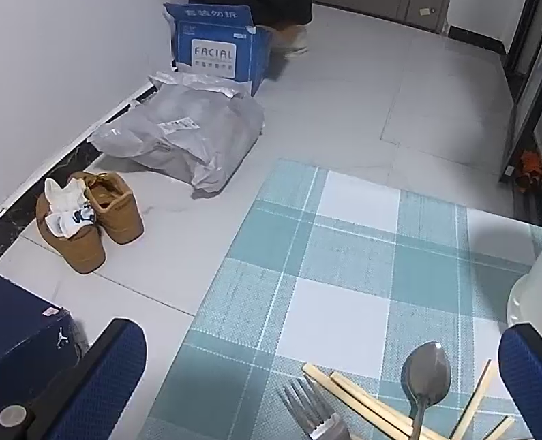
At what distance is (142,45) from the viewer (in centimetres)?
113.4

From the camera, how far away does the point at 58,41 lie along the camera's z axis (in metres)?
0.82

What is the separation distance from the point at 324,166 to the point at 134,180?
0.51 meters

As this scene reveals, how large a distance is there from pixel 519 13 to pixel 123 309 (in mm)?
2495

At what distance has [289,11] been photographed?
1.23 meters

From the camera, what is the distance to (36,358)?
1.774 ft

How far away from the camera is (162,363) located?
2.299 feet

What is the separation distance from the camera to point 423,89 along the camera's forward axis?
1588mm

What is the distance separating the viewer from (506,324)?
30.0cm

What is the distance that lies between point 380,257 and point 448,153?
1.05m

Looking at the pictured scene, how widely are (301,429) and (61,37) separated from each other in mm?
943

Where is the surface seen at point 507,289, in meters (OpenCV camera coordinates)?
(0.206, 0.063, 0.325)

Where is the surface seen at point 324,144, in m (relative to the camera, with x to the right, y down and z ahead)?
(0.156, -0.225, 1.226)

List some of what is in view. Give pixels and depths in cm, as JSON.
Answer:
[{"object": "blue carton", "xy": [217, 45], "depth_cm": 126.2}, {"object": "grey bag", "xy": [183, 134], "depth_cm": 96.2}, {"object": "checked tablecloth", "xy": [320, 263], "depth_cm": 33.7}, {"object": "metal spoon", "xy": [427, 375], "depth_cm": 26.0}]

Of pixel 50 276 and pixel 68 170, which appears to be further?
pixel 68 170

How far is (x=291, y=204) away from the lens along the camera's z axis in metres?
0.39

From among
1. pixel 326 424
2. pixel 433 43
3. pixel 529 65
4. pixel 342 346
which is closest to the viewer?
pixel 326 424

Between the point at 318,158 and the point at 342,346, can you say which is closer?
the point at 342,346
